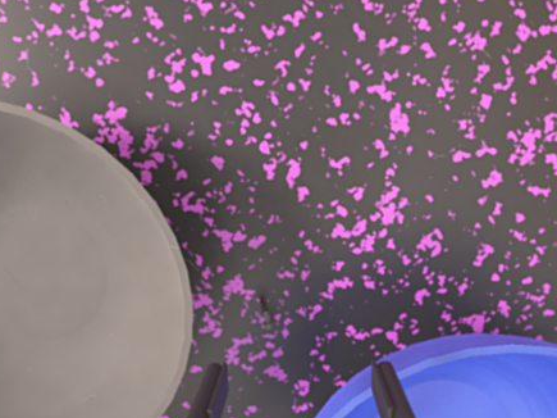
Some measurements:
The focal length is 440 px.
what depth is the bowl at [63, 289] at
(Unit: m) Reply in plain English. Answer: Looks like 0.209 metres.
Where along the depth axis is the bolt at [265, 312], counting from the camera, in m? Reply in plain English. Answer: 0.212 metres from the camera.
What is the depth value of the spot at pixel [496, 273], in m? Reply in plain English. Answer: The spot at pixel [496, 273] sits about 0.213 metres away.
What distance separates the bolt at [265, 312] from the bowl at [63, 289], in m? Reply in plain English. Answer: Estimated: 0.094 metres.
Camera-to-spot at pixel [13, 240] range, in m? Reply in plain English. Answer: The depth is 0.204 metres.
